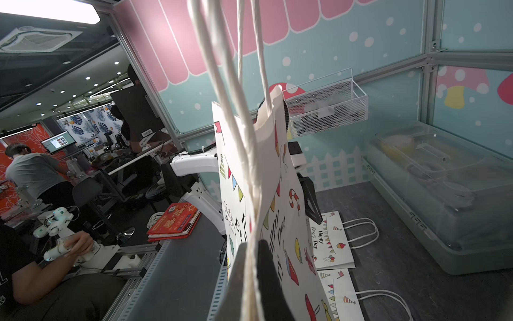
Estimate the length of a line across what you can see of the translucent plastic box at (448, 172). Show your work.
Physical span ≈ 26.2 cm
Endpoints: (426, 225), (462, 139)
Span in the image = √((462 − 426)² + (225 − 139)²) = 93 px
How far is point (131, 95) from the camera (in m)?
0.86
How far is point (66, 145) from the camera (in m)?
2.61
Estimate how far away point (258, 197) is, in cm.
9.6
